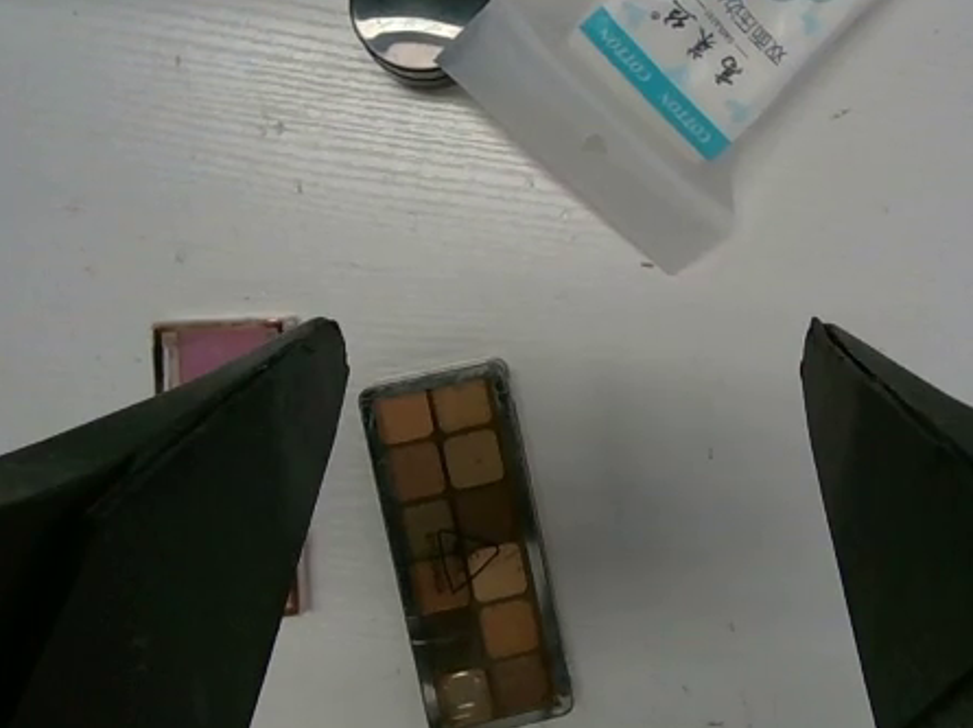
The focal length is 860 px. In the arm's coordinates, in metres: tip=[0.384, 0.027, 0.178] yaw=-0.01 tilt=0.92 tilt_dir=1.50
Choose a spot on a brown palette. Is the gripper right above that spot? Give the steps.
Brown palette: at (466, 545)
Going straight down, the gripper lands at: (551, 306)
Gap right in the image ≈ -0.029 m
Gap up in the image ≈ -0.085 m
Image right, in the arm's axes = (cos(yaw), sin(yaw)) = (cos(-0.01), sin(-0.01)) = (1.000, -0.010)
Image up, in the arm's axes = (-sin(yaw), cos(yaw)) = (0.010, 1.000)
Move = gap right · image right + gap up · image up = -0.029 · (1.000, -0.010) + (-0.085) · (0.010, 1.000) = (-0.030, -0.085) m
Target = tip + move = (0.384, 0.027) + (-0.030, -0.085) = (0.354, -0.058) m
Distance to move = √((-0.030)² + (-0.085)²) = 0.090 m
Lined up (within 0.02 m)? 0.090 ≥ 0.02, so no
